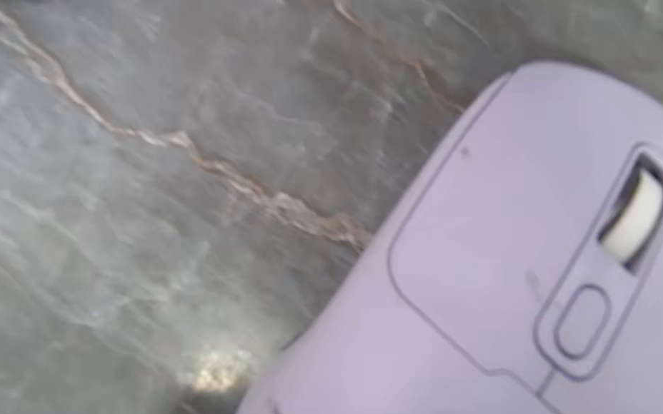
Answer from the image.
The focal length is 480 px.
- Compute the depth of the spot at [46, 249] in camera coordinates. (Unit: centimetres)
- 10.3 cm
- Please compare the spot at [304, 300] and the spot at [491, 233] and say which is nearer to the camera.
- the spot at [491, 233]
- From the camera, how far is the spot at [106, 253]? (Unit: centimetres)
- 10.2 cm
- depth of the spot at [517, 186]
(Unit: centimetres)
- 6.9 cm
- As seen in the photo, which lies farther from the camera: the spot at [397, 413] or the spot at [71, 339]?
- the spot at [71, 339]
